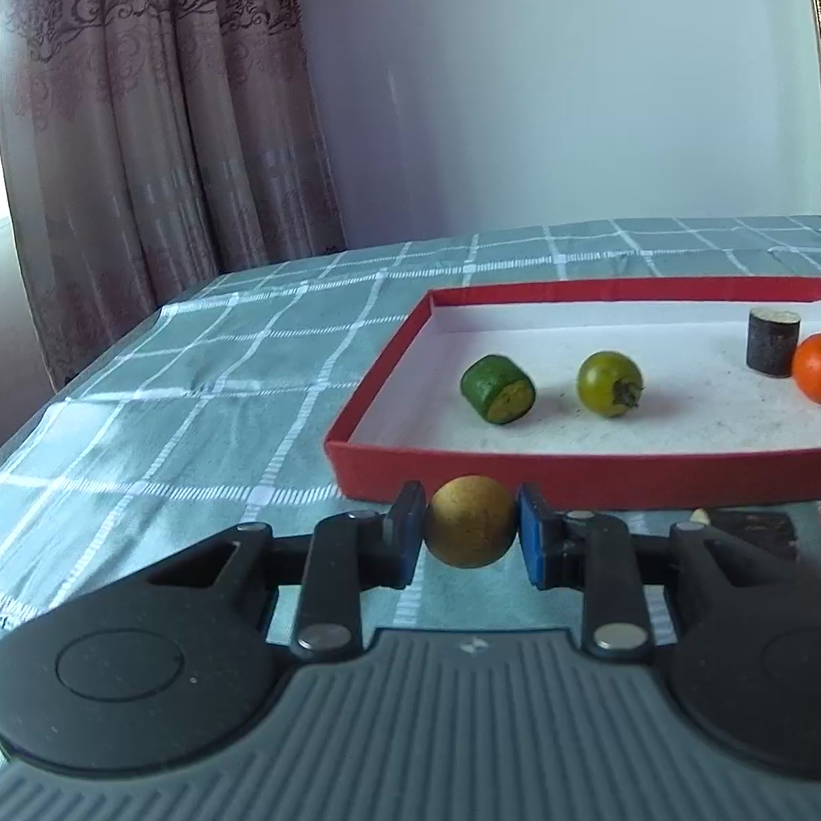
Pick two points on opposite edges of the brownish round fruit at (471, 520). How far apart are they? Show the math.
Physical size ≈ 2.6 cm
Edge pixels: (465, 568), (477, 476)
Apparent size = √((477 - 465)² + (568 - 476)²) = 93 px
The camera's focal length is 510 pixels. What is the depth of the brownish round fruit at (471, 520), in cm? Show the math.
Distance from the camera = focal length × physical size / apparent size = 510 × 2.6 / 93 = 14.3 cm
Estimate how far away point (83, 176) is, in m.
0.64
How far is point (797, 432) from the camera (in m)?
0.22
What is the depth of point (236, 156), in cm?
90.2
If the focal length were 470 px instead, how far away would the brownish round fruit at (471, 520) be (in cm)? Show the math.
Distance from the camera = focal length × physical size / apparent size = 470 × 2.6 / 93 = 13.1 cm
